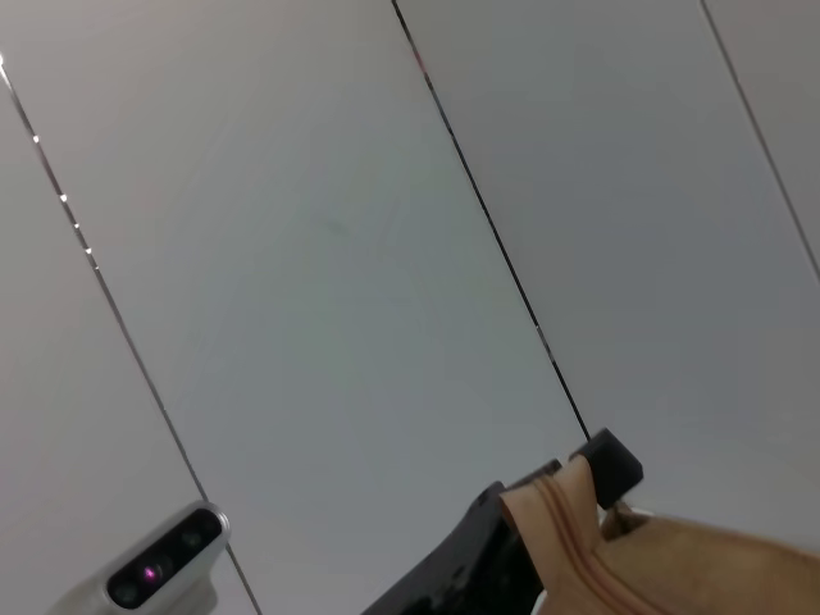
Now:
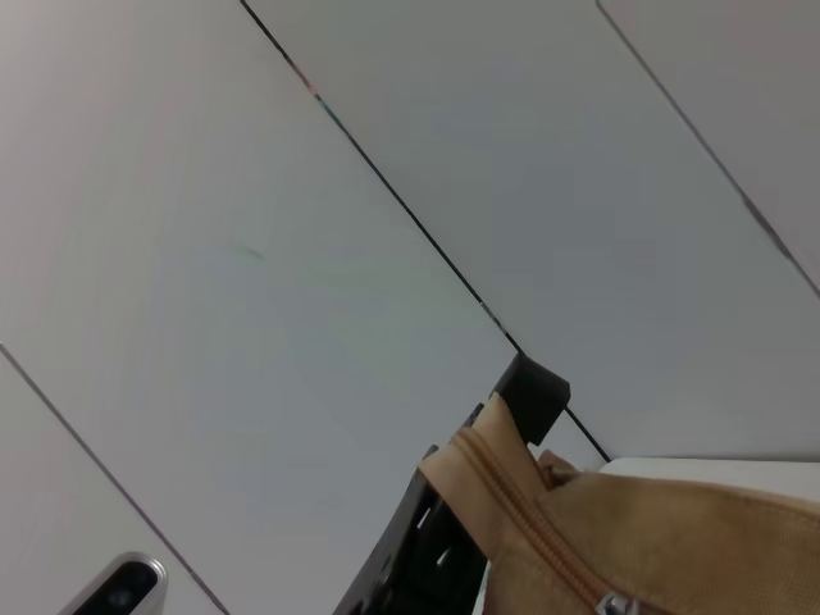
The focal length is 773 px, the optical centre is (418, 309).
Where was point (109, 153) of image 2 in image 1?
[230, 106]
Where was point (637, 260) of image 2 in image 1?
[703, 336]
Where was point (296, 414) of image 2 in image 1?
[338, 391]
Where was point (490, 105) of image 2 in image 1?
[600, 155]
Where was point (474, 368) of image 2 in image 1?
[514, 391]
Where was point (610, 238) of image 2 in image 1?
[682, 309]
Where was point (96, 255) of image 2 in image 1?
[195, 198]
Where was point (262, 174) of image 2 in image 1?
[363, 160]
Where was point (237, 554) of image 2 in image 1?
[254, 506]
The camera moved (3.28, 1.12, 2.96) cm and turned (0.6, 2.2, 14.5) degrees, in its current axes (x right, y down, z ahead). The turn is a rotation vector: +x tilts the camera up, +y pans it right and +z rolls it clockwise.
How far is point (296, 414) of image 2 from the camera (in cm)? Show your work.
Match in image 1: (338, 391)
Lens distortion: small
Corrected for the turn = (338, 391) rotated by (-0.6, -2.2, -14.5) degrees = (332, 421)
Disparity in x = 332 - 296 = 36 px
Pixels from centre = 332 - 418 = -86 px
Depth = (focal length * move right - pixels from centre * move ahead) / disparity = (773 * 3.28 - (-86) * 2.96) / 36 = (2535.44 - (-254.56)) / 36 = 2790 / 36 = 77.5 cm
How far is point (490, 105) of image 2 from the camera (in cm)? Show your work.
Match in image 1: (600, 155)
Lens distortion: small
Corrected for the turn = (600, 155) rotated by (-0.6, -2.2, -14.5) degrees = (526, 128)
Disparity in x = 526 - 490 = 36 px
Pixels from centre = 526 - 418 = 108 px
Depth = (focal length * move right - pixels from centre * move ahead) / disparity = (773 * 3.28 - 108 * 2.96) / 36 = (2535.44 - 319.68) / 36 = 2215.76 / 36 = 61.5 cm
